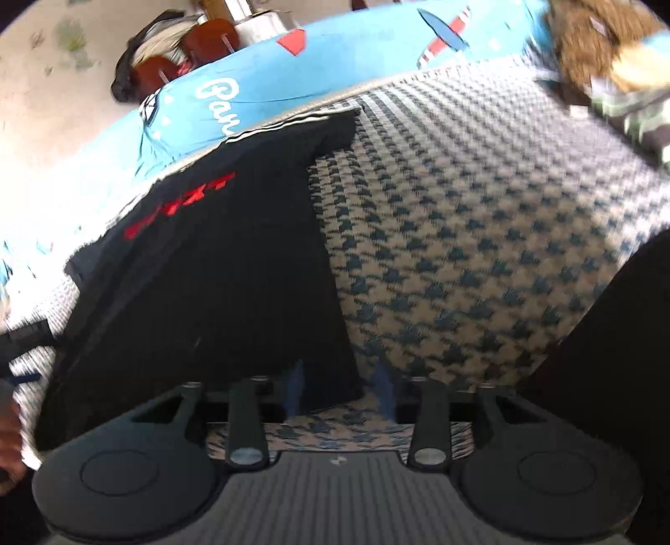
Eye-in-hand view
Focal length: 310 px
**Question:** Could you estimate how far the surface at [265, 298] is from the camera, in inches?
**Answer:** 8.9 in

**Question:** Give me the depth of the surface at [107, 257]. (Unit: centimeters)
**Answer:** 38.7 cm

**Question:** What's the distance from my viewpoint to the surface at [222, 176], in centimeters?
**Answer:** 40.0 cm

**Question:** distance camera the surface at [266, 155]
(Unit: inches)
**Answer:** 15.4 in

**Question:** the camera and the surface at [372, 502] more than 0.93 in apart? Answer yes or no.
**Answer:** yes

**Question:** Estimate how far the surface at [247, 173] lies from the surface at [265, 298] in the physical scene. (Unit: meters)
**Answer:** 0.229 m

